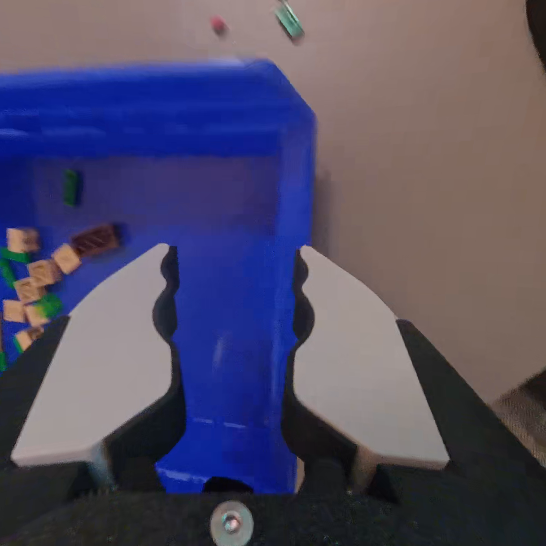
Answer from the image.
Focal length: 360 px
the surface at x=468, y=34 camera range (m) = 0.200
the surface at x=466, y=328 camera range (m) = 0.225
the surface at x=209, y=338 camera range (m) = 0.246
the surface at x=172, y=175 camera range (m) = 0.231
the surface at x=338, y=384 camera range (m) = 0.076
